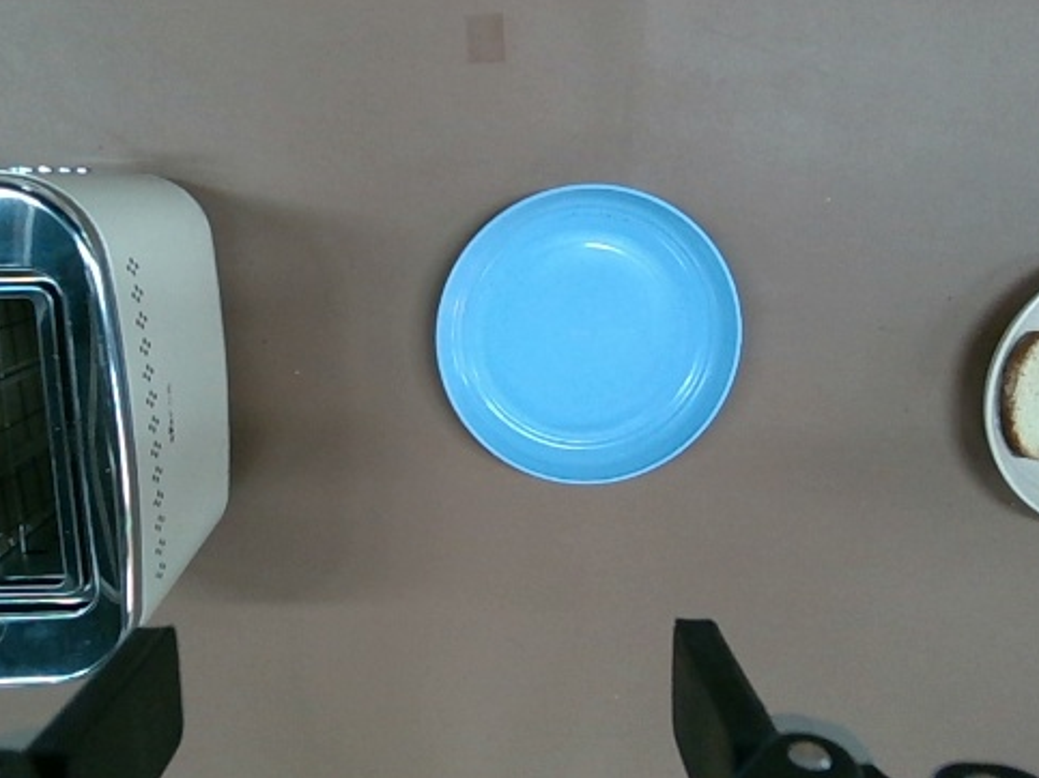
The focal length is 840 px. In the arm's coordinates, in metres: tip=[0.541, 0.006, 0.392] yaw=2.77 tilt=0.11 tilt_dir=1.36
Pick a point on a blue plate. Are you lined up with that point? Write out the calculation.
Blue plate: pixel (590, 308)
Where the gripper would land: (458, 311)
Offset right in the picture ≈ 0.087 m
Offset up in the picture ≈ -0.002 m
Picture right, in the arm's axes = (cos(yaw), sin(yaw)) = (cos(2.77), sin(2.77)) = (-0.932, 0.363)
Picture up, in the arm's axes = (-sin(yaw), cos(yaw)) = (-0.363, -0.932)
Move = offset right × picture right + offset up × picture up = 0.087 × (-0.932, 0.363) + (-0.002) × (-0.363, -0.932) = (-0.080, 0.033) m
New position = tip + move = (0.541, 0.006) + (-0.080, 0.033) = (0.461, 0.039) m
Distance to move = √((-0.080)² + 0.033²) = 0.087 m
Lined up (within 0.02 m)? 0.087 ≥ 0.02, so no
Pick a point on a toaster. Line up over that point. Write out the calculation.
Toaster: pixel (59, 286)
Where the gripper would land: (458, 311)
Offset right in the picture ≈ -0.173 m
Offset up in the picture ≈ 0.043 m
Picture right, in the arm's axes = (cos(yaw), sin(yaw)) = (cos(2.77), sin(2.77)) = (-0.932, 0.363)
Picture up, in the arm's axes = (-sin(yaw), cos(yaw)) = (-0.363, -0.932)
Move = offset right × picture right + offset up × picture up = -0.173 × (-0.932, 0.363) + 0.043 × (-0.363, -0.932) = (0.146, -0.103) m
New position = tip + move = (0.541, 0.006) + (0.146, -0.103) = (0.687, -0.097) m
Distance to move = √(0.146² + (-0.103)²) = 0.179 m
Lined up before moving (within 0.02 m)? 0.179 ≥ 0.02, so no
